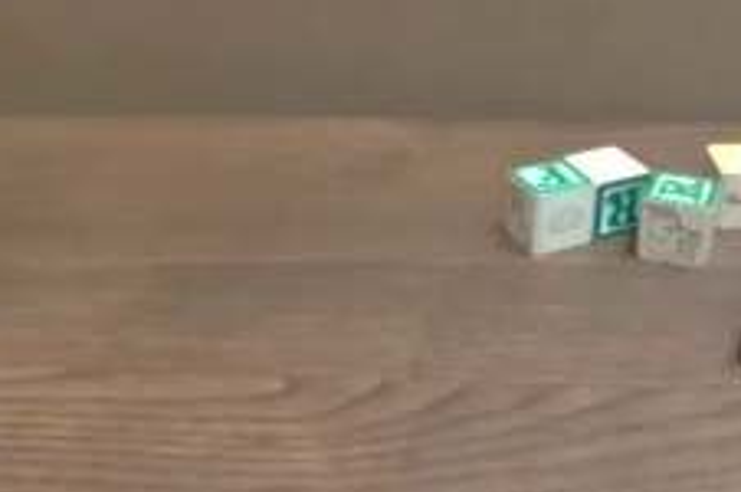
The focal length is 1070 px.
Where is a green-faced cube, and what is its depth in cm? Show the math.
Position in the image: (677, 234)
Endpoints: (673, 264), (682, 176)
Apparent span = √((682 − 673)² + (264 − 176)²) = 88 px
Actual span ≈ 3.9 cm
Depth = focal length × actual span / apparent span = 1070 × 3.9 / 88 = 47.4 cm
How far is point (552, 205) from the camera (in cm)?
46.8
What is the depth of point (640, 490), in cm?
34.8
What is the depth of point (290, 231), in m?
0.51
